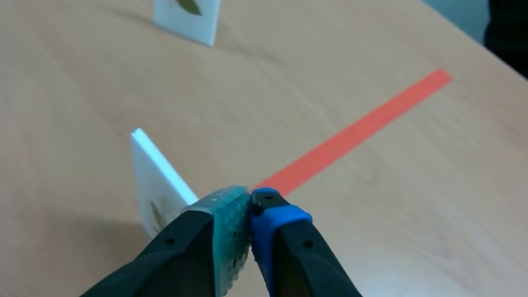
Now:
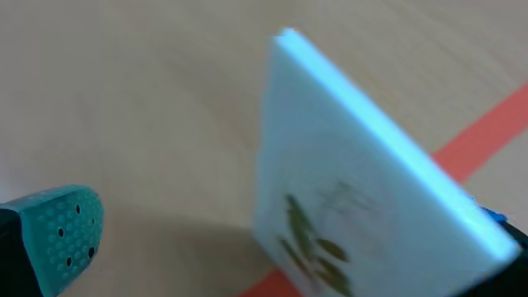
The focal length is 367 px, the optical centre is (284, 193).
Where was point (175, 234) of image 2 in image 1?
[91, 226]
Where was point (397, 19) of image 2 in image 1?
[264, 79]
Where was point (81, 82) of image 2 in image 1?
[24, 117]
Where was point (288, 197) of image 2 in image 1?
[149, 203]
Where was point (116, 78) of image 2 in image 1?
[51, 116]
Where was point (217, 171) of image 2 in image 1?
[122, 185]
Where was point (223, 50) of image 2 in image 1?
[133, 98]
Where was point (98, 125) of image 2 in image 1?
[37, 150]
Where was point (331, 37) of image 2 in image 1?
[214, 91]
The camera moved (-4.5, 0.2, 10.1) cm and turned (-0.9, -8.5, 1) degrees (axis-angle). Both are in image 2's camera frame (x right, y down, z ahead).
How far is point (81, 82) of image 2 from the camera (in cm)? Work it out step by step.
Match in image 1: (24, 117)
Lens distortion: small
Without the rotation = (24, 117) rotated by (0.9, 8.5, -1) degrees = (97, 122)
Parallax in y = 122 − 82 = 40 px
Pixels from centre = 122 − 193 = -71 px
Depth = (focal length × move down − pixels from centre × move ahead) ÷ parallax = (367 × 0.2 − (-71) × 10.1) ÷ 40 = (73.4 − (-717.1)) ÷ 40 = 790.5 ÷ 40 = 19.8 cm
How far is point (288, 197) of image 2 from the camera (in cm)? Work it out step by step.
Match in image 1: (149, 203)
Lens distortion: small
Without the rotation = (149, 203) rotated by (0.9, 8.5, -1) degrees = (208, 199)
Parallax in x = 208 − 288 = -80 px
Pixels from centre = 208 − 284 = -76 px
Depth = (focal length × move right − pixels from centre × move ahead) ÷ parallax = (367 × (-4.5) − (-76) × 10.1) ÷ (-80) = (-1651.5 − (-767.6)) ÷ (-80) = -883.9 ÷ (-80) = 11.0 cm
